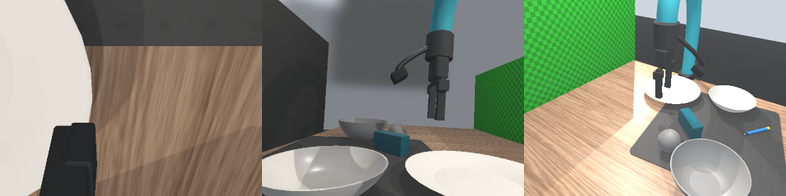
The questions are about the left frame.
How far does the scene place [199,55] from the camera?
0.738 ft

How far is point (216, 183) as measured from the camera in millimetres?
299

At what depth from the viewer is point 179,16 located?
0.676ft

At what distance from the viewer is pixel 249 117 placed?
256mm

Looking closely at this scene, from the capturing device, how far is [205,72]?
23.3cm

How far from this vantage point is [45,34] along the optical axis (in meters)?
0.20

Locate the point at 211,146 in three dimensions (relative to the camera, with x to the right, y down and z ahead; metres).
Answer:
(0.060, 0.035, 0.273)

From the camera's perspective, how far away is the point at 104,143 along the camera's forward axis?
27.3cm

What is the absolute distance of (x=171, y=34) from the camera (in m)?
0.21

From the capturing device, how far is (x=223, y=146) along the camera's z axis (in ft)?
0.90

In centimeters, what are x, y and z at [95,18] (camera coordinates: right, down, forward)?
(-2.1, -4.7, 20.6)
